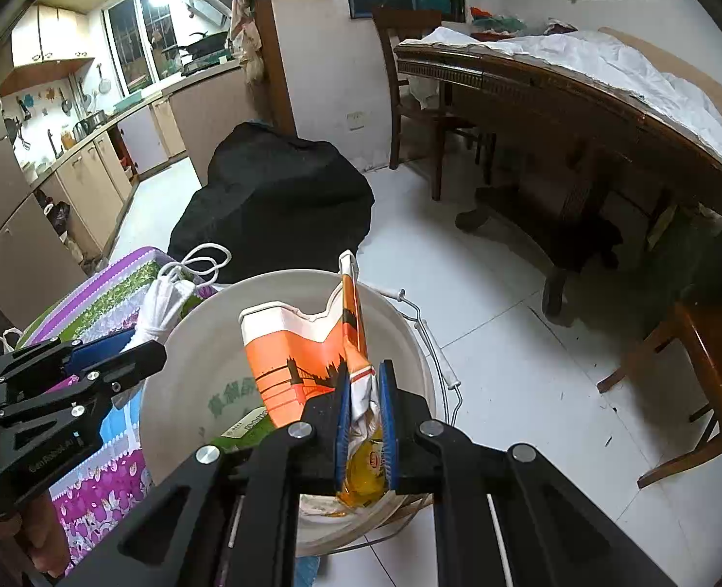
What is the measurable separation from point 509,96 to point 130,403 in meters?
0.681

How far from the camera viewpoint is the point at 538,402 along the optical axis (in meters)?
0.666

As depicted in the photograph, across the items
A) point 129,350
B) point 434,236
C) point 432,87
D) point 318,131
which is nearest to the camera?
point 129,350

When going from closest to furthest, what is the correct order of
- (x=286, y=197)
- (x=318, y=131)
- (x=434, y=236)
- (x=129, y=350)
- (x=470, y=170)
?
(x=129, y=350) → (x=286, y=197) → (x=434, y=236) → (x=318, y=131) → (x=470, y=170)

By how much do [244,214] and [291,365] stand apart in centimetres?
95.5

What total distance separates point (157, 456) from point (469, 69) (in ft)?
2.253

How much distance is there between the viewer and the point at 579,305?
84.1 centimetres

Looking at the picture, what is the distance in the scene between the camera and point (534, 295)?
0.899 meters

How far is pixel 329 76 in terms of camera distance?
43.52 inches

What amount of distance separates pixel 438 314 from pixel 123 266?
2.764 ft

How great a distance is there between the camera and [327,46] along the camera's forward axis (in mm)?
994

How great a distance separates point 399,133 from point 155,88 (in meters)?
2.769

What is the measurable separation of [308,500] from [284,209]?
0.961 metres

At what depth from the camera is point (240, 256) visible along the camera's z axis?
0.999 metres

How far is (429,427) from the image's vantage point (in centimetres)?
7.5

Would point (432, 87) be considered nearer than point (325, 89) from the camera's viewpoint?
Yes

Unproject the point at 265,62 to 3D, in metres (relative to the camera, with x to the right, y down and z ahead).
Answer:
(-0.429, -1.024, 0.981)

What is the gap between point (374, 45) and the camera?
1.065m

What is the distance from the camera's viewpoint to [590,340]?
0.752m

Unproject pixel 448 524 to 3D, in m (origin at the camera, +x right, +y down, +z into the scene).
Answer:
(0.017, 0.046, 0.044)

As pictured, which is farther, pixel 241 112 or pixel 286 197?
pixel 241 112

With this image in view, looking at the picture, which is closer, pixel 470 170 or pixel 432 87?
pixel 432 87

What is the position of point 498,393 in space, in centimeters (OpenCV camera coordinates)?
(36.9, 26.7, 70.8)
